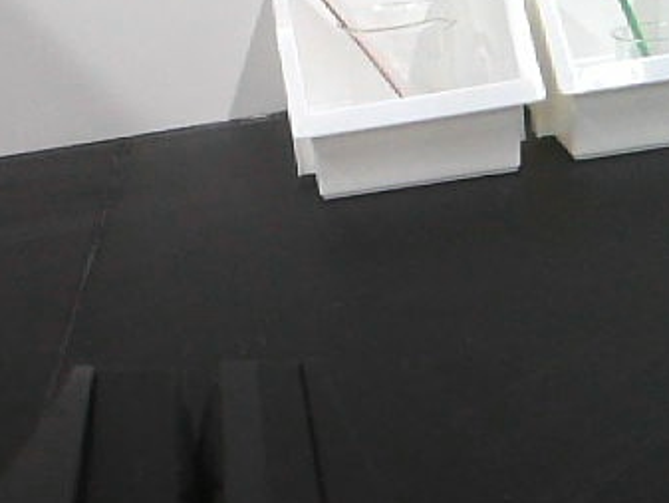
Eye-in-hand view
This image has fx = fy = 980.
Which is closer to the camera if you compare point column 380, row 374 and point column 177, row 442? point column 177, row 442
Guess how far point column 425, row 0 is from the lens. Roughly is fine. Write numbers in words. thirty-one inches
Compare the depth of point column 322, row 374 and point column 203, row 472; which is closer to the camera? point column 203, row 472
distance from camera to point column 286, row 171? Roughly is fine. Write numbers in words. twenty-eight inches
